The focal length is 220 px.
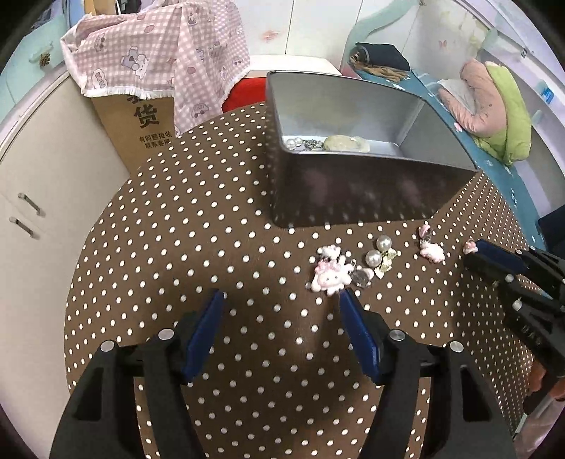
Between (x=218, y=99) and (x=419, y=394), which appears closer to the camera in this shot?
(x=419, y=394)

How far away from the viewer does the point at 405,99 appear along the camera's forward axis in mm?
148

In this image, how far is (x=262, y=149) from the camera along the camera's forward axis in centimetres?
18.2

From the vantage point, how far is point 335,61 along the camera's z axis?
1101 mm

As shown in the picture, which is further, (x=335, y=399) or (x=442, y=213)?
(x=442, y=213)

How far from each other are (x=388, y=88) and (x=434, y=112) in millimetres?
47

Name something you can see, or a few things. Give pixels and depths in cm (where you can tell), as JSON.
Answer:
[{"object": "pink-and-white fluffy charm", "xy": [432, 251], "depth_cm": 14.3}, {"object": "polka-dot counter", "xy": [212, 247], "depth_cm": 14.0}, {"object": "pink checked cloth", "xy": [159, 57]}, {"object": "cardboard box", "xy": [148, 120], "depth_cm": 63.7}, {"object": "grey metal tin", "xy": [353, 191], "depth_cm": 12.1}, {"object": "clear round gem", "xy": [360, 277]}]

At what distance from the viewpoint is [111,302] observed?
0.376 feet

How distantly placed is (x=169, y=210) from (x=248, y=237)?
65 millimetres

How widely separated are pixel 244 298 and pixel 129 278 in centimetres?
8.4

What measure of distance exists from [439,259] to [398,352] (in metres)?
0.119

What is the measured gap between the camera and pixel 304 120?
17.5 cm

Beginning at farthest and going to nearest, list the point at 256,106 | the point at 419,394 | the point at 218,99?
1. the point at 218,99
2. the point at 256,106
3. the point at 419,394

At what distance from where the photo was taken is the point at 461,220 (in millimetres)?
171

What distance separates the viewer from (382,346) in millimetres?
69

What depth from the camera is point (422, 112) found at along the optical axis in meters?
0.150

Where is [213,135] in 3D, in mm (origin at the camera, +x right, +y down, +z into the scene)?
(-67, -97, 186)

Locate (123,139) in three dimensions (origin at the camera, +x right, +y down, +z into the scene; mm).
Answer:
(-680, -414, 675)
